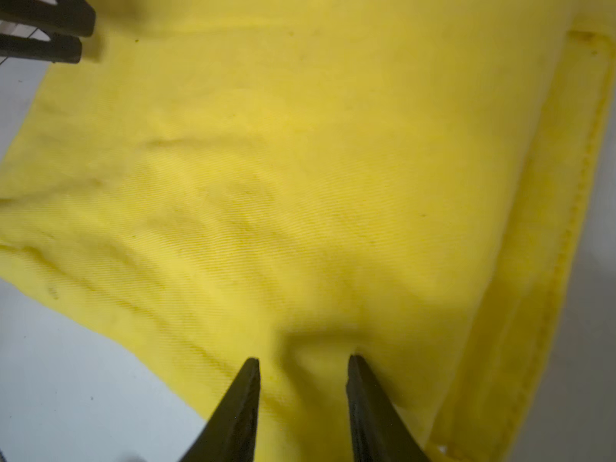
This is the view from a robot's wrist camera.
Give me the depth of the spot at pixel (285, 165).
approx. 12.1 centimetres
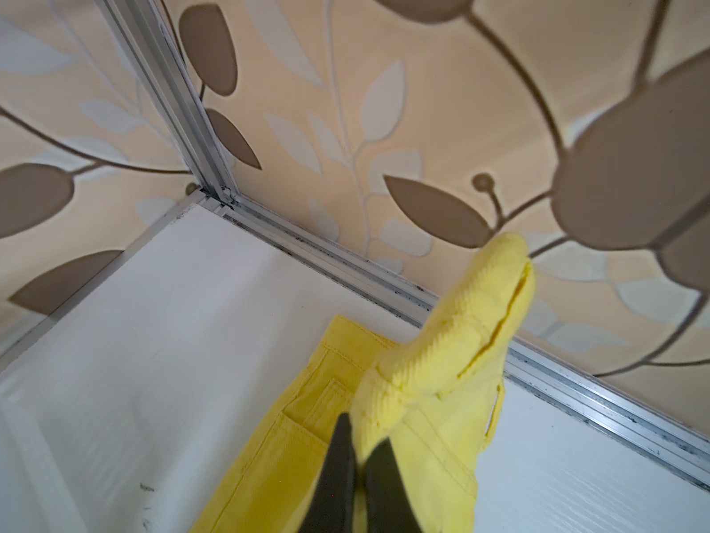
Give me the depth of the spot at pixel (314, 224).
approx. 43.2 centimetres
